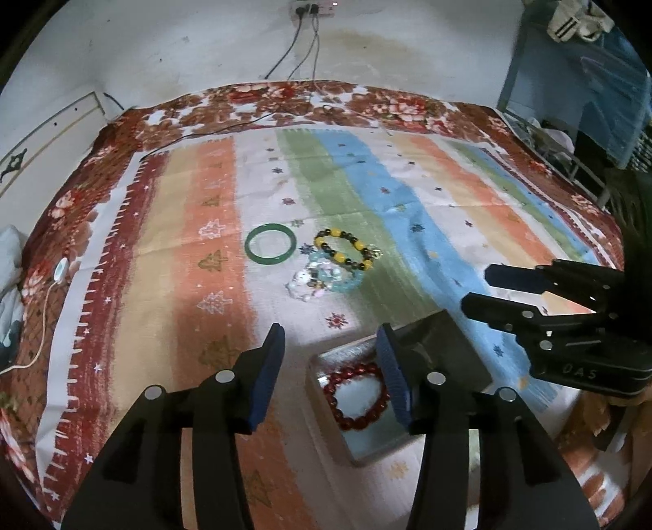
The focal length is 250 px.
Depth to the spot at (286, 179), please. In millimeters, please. 458mm
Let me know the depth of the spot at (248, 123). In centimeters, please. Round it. 65cm
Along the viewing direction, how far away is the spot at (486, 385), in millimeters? 172mm
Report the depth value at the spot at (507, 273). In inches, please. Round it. 6in
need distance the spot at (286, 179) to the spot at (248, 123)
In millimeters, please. 379mm
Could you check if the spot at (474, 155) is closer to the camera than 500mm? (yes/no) no
